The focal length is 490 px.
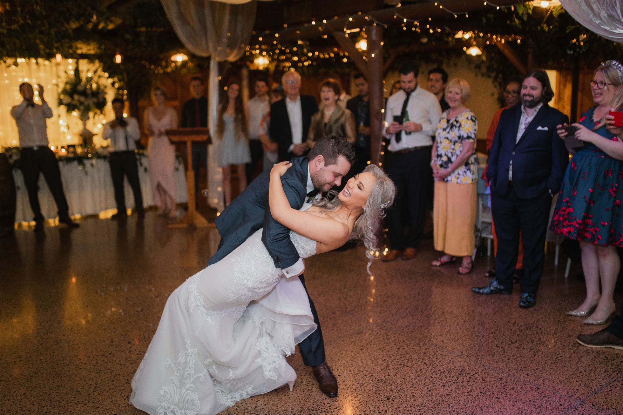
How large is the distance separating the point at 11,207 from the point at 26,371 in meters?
3.75

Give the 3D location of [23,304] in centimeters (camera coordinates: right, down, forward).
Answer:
(-207, 70, 355)

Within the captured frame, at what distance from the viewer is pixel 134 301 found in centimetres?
362

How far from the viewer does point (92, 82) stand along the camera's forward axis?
7.27 metres

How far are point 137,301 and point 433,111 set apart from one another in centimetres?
295

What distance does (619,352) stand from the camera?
2.77 m

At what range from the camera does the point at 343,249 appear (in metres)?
5.07

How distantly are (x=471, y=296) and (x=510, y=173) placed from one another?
946 mm

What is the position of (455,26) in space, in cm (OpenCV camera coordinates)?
(199, -249, 679)

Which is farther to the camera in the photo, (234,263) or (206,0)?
(206,0)

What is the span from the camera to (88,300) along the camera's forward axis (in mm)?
3648

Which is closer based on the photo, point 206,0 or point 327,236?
point 327,236

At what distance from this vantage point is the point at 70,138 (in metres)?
9.25

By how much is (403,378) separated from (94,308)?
223cm

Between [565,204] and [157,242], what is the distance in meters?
3.97

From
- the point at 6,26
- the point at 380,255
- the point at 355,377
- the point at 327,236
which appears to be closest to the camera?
the point at 327,236

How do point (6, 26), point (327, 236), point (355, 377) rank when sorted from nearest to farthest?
point (327, 236)
point (355, 377)
point (6, 26)

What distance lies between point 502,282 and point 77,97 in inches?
243

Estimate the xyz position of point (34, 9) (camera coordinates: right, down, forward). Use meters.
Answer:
(-3.70, -2.64, 6.60)

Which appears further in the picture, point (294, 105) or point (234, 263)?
point (294, 105)

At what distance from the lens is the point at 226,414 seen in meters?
2.22

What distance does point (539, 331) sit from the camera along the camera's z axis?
9.99 ft

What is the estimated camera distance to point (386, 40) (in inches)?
352
